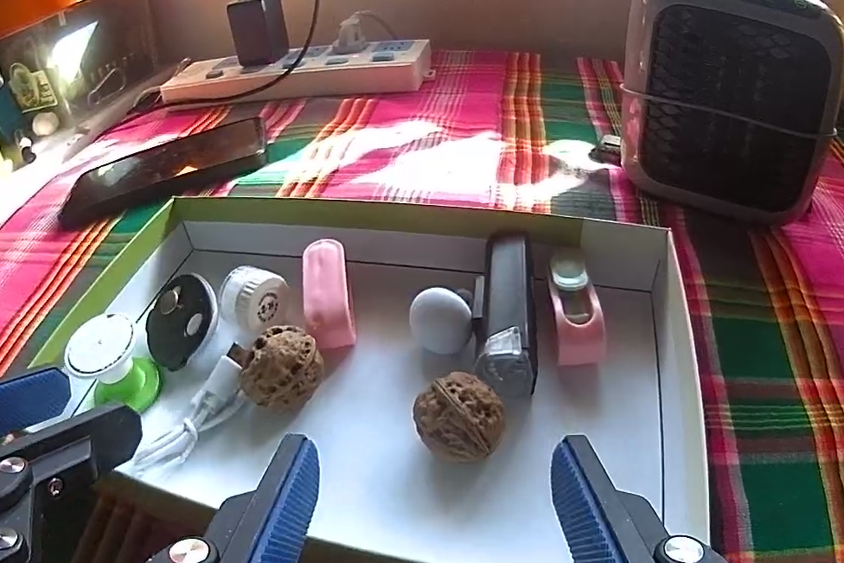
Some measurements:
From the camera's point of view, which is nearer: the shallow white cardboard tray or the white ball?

Pretty sure it's the shallow white cardboard tray.

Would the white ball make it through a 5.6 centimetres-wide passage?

Yes

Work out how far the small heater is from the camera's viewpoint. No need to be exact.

21 centimetres, roughly.

